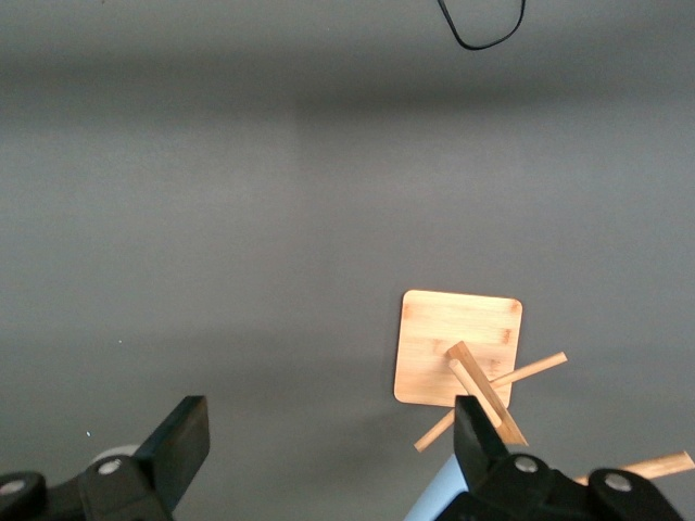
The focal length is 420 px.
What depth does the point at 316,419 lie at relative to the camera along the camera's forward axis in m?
0.612

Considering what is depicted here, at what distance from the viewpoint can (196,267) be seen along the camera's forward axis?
0.602 metres

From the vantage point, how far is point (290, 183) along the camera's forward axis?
0.584 meters

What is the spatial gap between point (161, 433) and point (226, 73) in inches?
22.06

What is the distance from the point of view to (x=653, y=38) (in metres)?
0.542

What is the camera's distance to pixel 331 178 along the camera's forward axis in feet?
1.903

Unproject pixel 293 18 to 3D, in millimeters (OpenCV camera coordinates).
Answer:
(-76, -329, 563)

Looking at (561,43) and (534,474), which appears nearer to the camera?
(534,474)

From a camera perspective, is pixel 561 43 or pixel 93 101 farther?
pixel 93 101

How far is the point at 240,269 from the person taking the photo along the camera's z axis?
1.963 feet

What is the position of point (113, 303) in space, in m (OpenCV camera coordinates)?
(-0.348, 0.061, 0.613)

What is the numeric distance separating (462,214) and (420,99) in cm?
16.5

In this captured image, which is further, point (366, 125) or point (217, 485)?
point (217, 485)

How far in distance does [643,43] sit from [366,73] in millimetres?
362

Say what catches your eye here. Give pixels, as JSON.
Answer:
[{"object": "cup", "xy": [444, 494]}]

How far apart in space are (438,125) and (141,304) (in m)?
0.492

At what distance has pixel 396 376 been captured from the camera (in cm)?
58.9

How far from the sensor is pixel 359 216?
582mm
